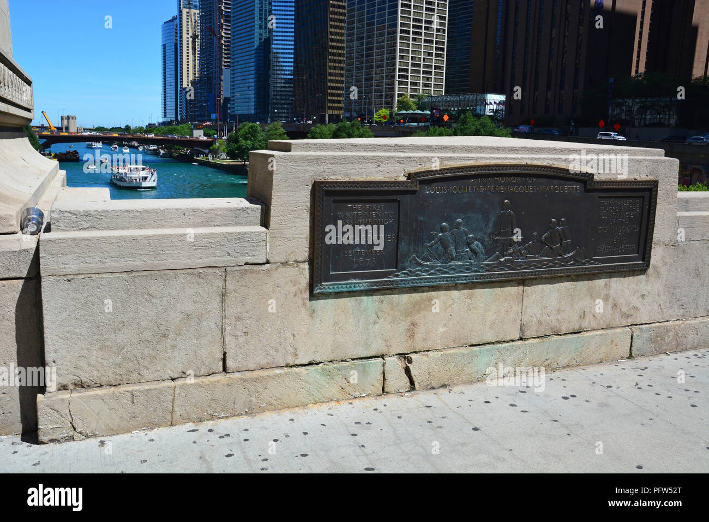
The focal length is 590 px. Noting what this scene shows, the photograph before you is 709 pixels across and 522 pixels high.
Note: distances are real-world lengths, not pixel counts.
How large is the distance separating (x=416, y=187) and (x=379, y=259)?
72cm

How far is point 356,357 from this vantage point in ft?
17.5

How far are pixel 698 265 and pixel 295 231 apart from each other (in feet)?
15.5

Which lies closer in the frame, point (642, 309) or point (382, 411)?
point (382, 411)

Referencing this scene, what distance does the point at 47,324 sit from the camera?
4273mm

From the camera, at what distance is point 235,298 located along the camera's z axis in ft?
15.8

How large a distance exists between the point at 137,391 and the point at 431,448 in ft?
7.50

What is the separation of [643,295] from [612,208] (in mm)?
1104

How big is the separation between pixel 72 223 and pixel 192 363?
1409mm

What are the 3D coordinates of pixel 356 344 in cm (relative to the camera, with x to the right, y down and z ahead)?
(2, 75, 530)

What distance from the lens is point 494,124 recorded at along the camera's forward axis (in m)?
70.9

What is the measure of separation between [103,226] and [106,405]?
4.42 feet

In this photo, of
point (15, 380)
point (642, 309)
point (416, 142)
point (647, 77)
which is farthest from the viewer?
point (647, 77)

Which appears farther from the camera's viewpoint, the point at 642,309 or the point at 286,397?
the point at 642,309

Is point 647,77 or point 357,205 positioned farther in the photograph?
point 647,77

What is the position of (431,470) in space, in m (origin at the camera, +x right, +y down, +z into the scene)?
(0.54, 1.47, 4.16)

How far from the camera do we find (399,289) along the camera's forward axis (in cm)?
537

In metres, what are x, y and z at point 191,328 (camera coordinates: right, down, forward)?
(-1.30, 0.54, 4.71)

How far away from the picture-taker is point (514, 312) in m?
5.88

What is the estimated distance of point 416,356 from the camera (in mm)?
5500

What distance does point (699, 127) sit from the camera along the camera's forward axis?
69.1 meters

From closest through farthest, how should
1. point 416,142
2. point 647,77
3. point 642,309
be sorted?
point 416,142, point 642,309, point 647,77
